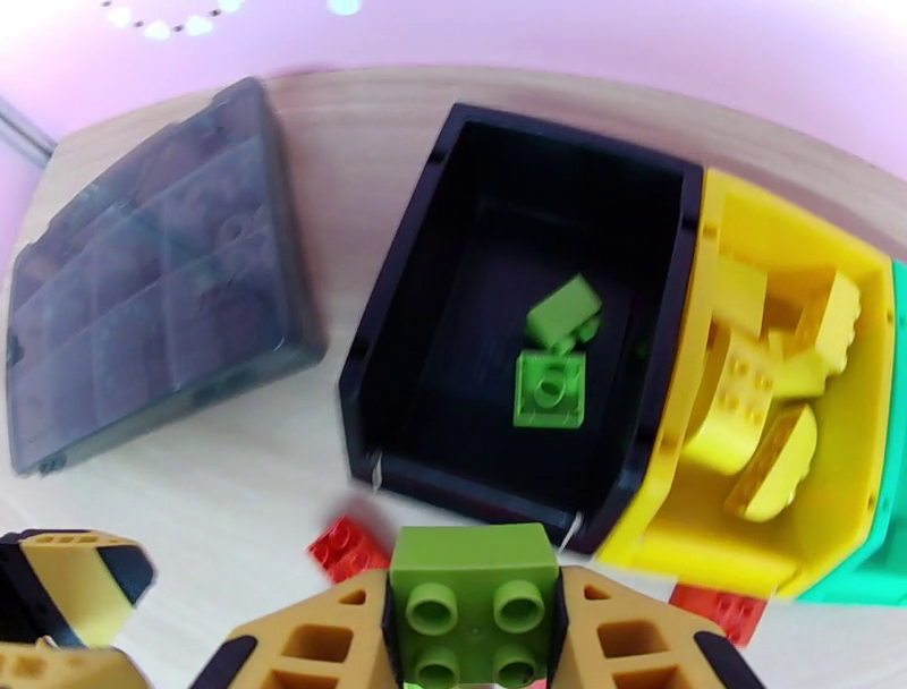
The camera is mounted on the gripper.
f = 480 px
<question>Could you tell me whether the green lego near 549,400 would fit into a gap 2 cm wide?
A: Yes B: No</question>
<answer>B</answer>
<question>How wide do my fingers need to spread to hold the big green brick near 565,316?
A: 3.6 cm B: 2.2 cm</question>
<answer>A</answer>
